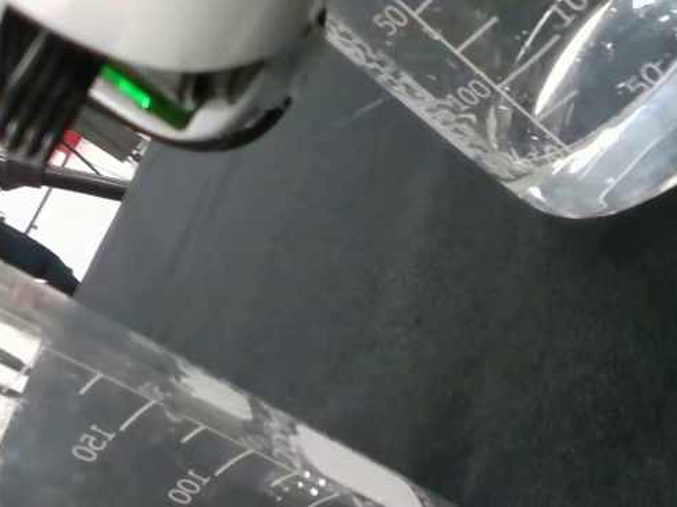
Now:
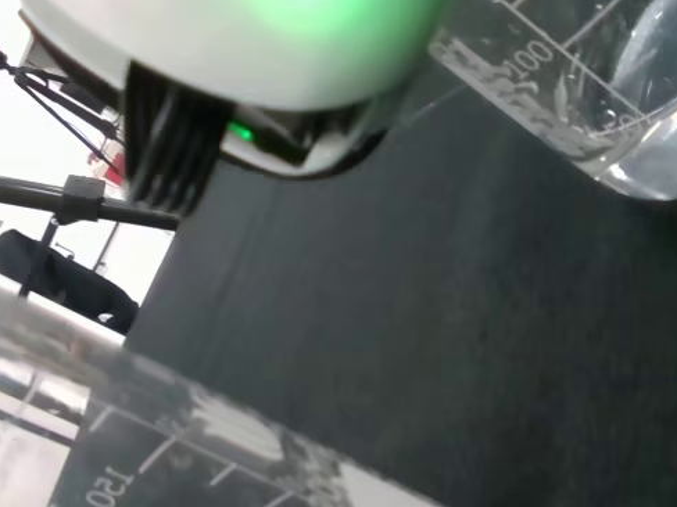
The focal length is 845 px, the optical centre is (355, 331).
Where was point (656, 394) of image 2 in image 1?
[557, 376]
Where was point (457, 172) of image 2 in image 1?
[401, 170]
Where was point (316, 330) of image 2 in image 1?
[265, 308]
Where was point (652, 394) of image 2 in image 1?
[554, 376]
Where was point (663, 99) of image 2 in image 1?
[581, 132]
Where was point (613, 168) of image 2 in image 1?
[533, 189]
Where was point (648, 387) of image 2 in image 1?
[551, 370]
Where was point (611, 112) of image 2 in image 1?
[535, 142]
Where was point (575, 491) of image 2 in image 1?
[487, 454]
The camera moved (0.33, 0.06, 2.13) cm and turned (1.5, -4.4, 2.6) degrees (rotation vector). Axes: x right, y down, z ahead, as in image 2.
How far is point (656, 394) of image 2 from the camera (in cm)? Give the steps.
Same point in image 1: (557, 376)
Lens distortion: small
Without the rotation = (557, 376) rotated by (-1.5, 4.4, -2.6) degrees = (630, 389)
Disparity in x = 630 - 656 = -26 px
Pixels from centre = 630 - 355 = 275 px
Depth = (focal length × move right - pixels from centre × move ahead) / disparity = (845 × 0.33 - 275 × 2.13) / (-26) = (278.85 - 585.75) / (-26) = -306.9 / (-26) = 11.8 cm
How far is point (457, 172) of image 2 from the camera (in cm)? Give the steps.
Same point in image 1: (401, 170)
Lens distortion: small
Without the rotation = (401, 170) rotated by (-1.5, 4.4, -2.6) degrees = (459, 188)
Disparity in y = 188 - 172 = 16 px
Pixels from centre = 188 - 331 = -143 px
Depth = (focal length × move down - pixels from centre × move ahead) / disparity = (845 × 0.06 - (-143) × 2.13) / 16 = (50.7 - (-304.59)) / 16 = 355.29 / 16 = 22.2 cm
